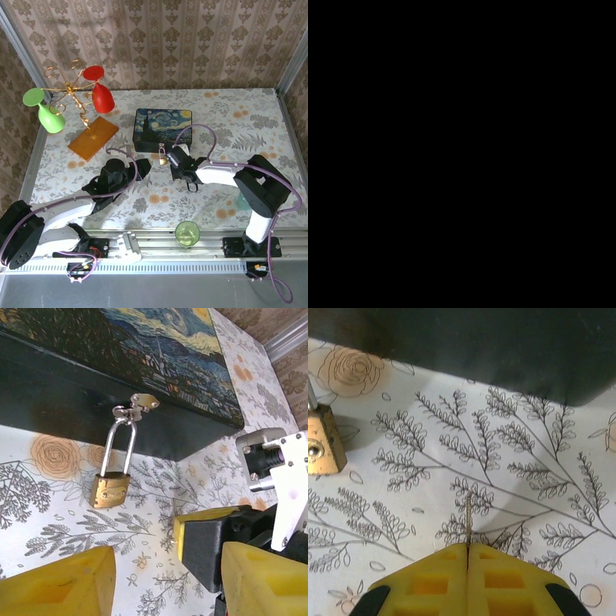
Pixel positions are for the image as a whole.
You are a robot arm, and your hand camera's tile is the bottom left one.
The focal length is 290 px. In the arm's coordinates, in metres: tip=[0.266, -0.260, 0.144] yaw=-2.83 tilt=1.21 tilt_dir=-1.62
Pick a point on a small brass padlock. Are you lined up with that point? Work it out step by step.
Small brass padlock: at (109, 489)
Going straight down, the gripper lands at: (23, 602)
Error right in the image ≈ 0.035 m
Error up in the image ≈ 0.079 m
Image right, in the arm's axes = (cos(yaw), sin(yaw)) = (cos(-2.83), sin(-2.83)) = (-0.952, -0.307)
Image up, in the arm's axes = (-sin(yaw), cos(yaw)) = (0.307, -0.952)
Move = error right · image right + error up · image up = 0.035 · (-0.952, -0.307) + 0.079 · (0.307, -0.952) = (-0.009, -0.086) m
Target = tip + move = (0.266, -0.260) + (-0.009, -0.086) = (0.257, -0.346) m
Distance to move = √((-0.009)² + (-0.086)²) = 0.086 m
Lined up (within 0.02 m)? 0.086 ≥ 0.02, so no
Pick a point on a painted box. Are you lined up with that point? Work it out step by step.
Painted box: at (72, 326)
Going straight down, the gripper lands at: (23, 602)
Error right in the image ≈ -0.042 m (measured parallel to the ground, though from here the point appears right of the landing spot)
Error up in the image ≈ 0.134 m
Image right, in the arm's axes = (cos(yaw), sin(yaw)) = (cos(-2.83), sin(-2.83)) = (-0.952, -0.307)
Image up, in the arm's axes = (-sin(yaw), cos(yaw)) = (0.307, -0.952)
Move = error right · image right + error up · image up = -0.042 · (-0.952, -0.307) + 0.134 · (0.307, -0.952) = (0.081, -0.115) m
Target = tip + move = (0.266, -0.260) + (0.081, -0.115) = (0.347, -0.375) m
Distance to move = √(0.081² + (-0.115)²) = 0.141 m
Lined up (within 0.02 m)? 0.141 ≥ 0.02, so no
